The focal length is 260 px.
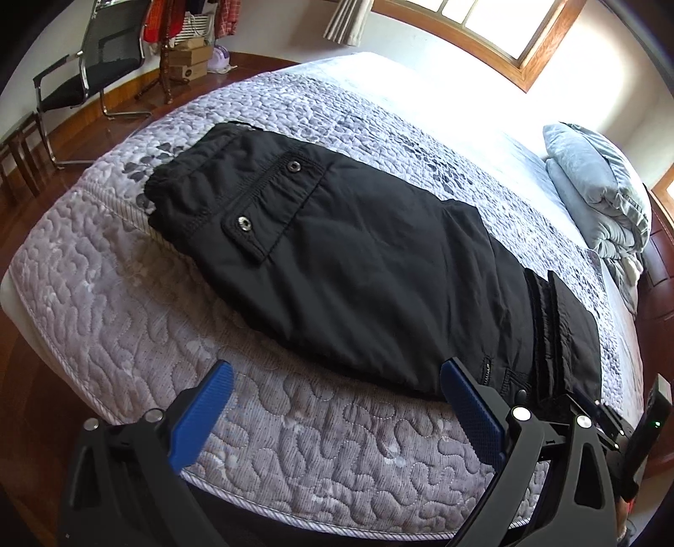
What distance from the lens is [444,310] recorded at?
0.684 ft

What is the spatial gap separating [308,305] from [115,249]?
0.190 m

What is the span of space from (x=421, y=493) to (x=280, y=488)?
11.6 centimetres

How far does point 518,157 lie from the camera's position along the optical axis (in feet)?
2.838

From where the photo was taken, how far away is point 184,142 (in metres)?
0.260

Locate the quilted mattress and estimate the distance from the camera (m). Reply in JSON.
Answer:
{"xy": [127, 316], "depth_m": 0.151}

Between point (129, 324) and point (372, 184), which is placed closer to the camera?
point (129, 324)

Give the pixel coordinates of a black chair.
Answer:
[97, 63]

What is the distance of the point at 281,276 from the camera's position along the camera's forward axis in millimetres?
174

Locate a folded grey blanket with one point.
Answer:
[598, 198]

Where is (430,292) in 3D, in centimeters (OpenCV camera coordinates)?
(8.1, 0.6, 21.1)

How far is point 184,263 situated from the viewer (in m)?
0.192

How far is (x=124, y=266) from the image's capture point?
0.552ft

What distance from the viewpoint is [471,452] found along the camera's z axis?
0.188 meters

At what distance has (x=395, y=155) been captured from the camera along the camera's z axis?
407mm

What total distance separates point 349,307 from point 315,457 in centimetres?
11.3

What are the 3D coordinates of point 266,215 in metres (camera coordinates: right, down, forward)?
(-0.054, -0.055, 0.190)

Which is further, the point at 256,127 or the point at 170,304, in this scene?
the point at 256,127

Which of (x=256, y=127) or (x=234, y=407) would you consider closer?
(x=234, y=407)

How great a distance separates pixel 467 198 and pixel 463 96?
1688mm
